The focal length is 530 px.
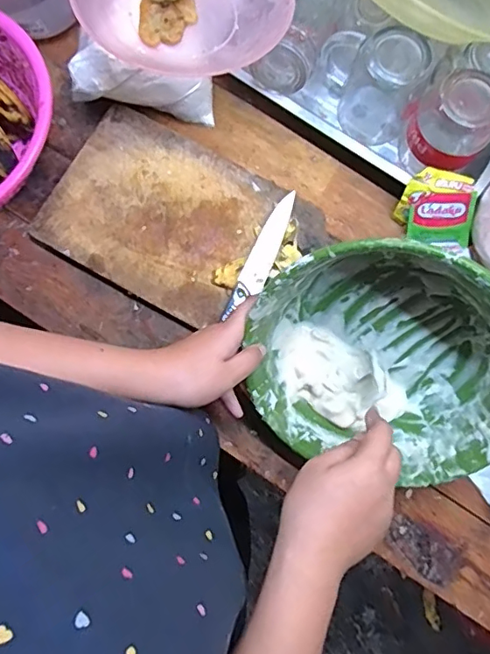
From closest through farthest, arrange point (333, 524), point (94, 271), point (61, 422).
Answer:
point (61, 422) → point (333, 524) → point (94, 271)

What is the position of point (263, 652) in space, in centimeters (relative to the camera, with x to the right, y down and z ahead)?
(1.2, 20.7, 36.6)

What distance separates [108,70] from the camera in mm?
509

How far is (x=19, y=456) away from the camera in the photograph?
0.856 ft

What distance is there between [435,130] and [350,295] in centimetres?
23.4

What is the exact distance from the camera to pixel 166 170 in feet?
1.856

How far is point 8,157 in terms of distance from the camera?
1.763 ft

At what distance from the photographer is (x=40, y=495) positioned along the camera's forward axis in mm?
262

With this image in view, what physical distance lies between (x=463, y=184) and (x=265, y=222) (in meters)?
0.205

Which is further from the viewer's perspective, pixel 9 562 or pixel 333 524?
pixel 333 524

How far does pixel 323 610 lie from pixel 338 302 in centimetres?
26.0

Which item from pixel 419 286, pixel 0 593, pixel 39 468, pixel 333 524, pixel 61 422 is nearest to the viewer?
pixel 0 593

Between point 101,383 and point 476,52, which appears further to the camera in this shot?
point 476,52

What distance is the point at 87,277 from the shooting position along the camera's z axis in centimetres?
56.6

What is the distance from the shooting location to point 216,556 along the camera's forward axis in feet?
1.259

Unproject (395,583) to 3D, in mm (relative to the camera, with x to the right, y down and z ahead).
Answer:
(344, 576, 1273)

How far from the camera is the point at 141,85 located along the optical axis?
53.1cm

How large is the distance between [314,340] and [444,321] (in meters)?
0.126

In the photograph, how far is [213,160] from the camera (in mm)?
569

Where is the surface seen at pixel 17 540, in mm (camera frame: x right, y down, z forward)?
(-97, 90, 238)

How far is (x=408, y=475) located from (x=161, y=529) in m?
0.257

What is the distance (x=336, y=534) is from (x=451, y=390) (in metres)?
0.211

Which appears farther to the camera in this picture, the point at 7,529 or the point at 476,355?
the point at 476,355
